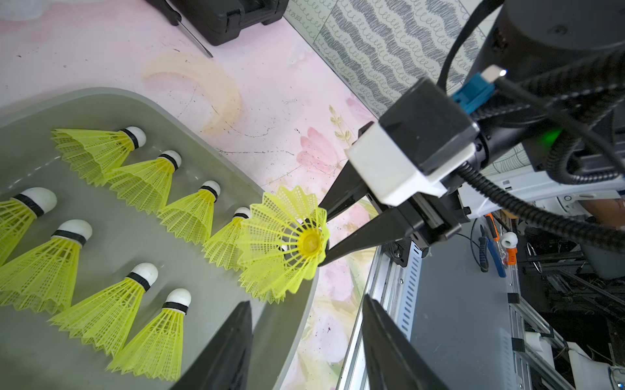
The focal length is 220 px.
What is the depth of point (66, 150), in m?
0.246
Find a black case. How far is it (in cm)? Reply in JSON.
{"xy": [220, 18], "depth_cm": 37.0}
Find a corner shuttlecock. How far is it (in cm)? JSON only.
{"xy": [96, 150], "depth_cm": 22.8}
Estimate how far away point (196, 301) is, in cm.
27.4
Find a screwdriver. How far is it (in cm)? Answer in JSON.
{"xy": [168, 12], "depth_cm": 37.1}
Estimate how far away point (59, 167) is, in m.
0.245
